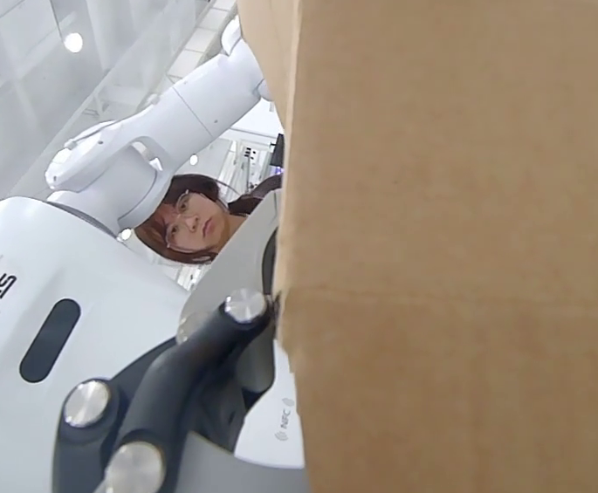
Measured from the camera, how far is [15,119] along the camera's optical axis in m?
4.412

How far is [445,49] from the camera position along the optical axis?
81mm

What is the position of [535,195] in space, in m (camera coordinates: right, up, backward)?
(0.039, 0.008, -0.067)

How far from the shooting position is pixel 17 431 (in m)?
0.329

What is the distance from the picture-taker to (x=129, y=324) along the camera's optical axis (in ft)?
1.309

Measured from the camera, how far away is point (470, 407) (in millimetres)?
59

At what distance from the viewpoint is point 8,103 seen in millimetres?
4271

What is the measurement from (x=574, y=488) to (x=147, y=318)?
1.315 feet

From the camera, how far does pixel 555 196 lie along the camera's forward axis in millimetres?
67

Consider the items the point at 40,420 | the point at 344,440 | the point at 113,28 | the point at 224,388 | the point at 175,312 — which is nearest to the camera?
the point at 344,440

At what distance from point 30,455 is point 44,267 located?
5.78 inches

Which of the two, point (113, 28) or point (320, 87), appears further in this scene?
point (113, 28)

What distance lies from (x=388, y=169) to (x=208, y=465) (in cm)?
5.3

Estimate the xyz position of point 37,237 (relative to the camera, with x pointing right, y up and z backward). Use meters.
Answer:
(-0.245, 0.008, -0.387)

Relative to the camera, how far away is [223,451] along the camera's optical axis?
67mm

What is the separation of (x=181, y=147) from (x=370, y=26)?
515 millimetres

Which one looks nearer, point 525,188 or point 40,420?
point 525,188
